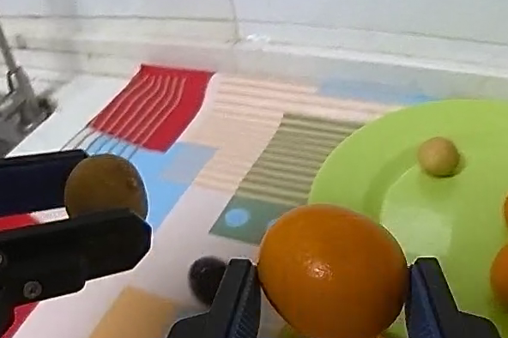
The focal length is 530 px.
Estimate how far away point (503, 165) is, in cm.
35.3
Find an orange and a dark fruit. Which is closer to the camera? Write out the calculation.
Orange: pixel (335, 274), depth ≈ 10.2 cm
Dark fruit: pixel (202, 270), depth ≈ 27.7 cm
Comparison: 10.2 < 27.7
Closer: orange
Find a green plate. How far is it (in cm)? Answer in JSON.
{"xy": [450, 220], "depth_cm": 32.0}
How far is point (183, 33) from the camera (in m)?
0.478
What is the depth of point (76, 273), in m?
0.112
